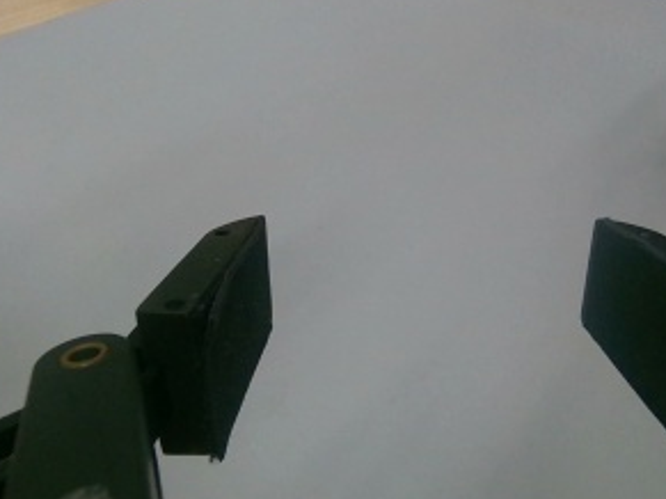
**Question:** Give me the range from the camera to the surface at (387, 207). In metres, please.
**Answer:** 0.274 metres

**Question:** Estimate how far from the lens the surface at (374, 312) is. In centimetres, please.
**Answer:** 24.2 centimetres

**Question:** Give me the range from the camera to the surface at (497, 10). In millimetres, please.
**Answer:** 382 millimetres

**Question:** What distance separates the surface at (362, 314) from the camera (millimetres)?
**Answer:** 241 millimetres

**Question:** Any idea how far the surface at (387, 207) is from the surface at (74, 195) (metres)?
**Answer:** 0.158 metres

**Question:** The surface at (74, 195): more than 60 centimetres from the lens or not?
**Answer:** No

